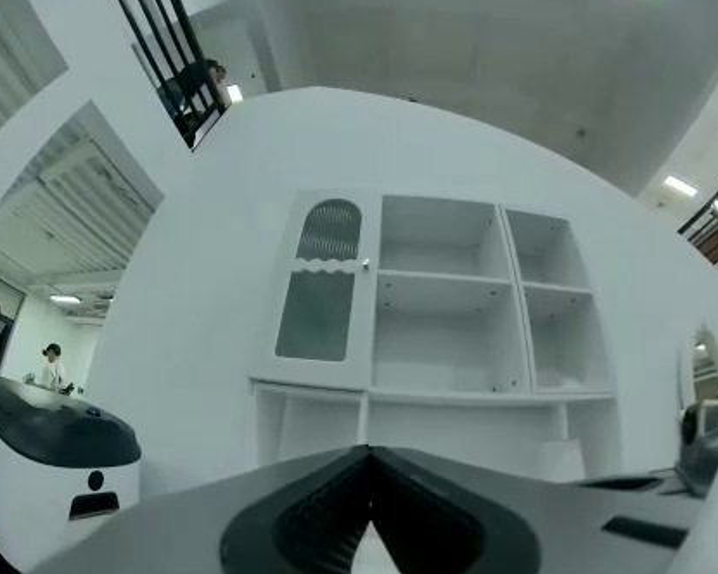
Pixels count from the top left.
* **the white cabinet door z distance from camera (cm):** 69.7
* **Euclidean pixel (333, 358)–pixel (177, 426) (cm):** 70.0
